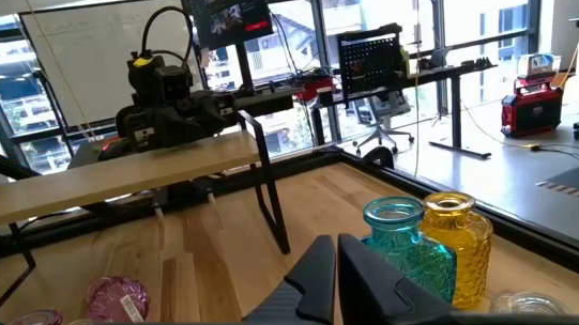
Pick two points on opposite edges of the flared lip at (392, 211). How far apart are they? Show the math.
Physical size: about 4.4 cm
Edge pixels: (363, 211), (424, 211)
Apparent size = 424 - 363 = 61 px
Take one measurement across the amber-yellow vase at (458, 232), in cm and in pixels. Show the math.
Physical size: about 10.5 cm
Edge pixels: (441, 192), (484, 292)
Apparent size = sqrt((484 - 441)^2 + (292 - 192)^2) = 109 px
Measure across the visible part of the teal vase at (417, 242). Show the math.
Physical size: about 8.2 cm
Edge pixels: (368, 204), (455, 271)
Apparent size = sqrt((455 - 368)^2 + (271 - 204)^2) = 110 px
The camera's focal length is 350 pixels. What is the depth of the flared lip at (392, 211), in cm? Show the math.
Distance from the camera = focal length * physical size / apparent size = 350 * 4.4 / 61 = 25.2 cm
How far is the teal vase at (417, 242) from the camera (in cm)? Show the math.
Distance from the camera = focal length * physical size / apparent size = 350 * 8.2 / 110 = 26.1 cm
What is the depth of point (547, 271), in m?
0.358
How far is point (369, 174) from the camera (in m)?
0.706
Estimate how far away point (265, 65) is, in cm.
340.3
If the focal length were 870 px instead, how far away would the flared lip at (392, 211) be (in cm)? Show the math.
Distance from the camera = focal length * physical size / apparent size = 870 * 4.4 / 61 = 62.8 cm
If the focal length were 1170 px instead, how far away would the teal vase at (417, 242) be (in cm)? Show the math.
Distance from the camera = focal length * physical size / apparent size = 1170 * 8.2 / 110 = 87.2 cm
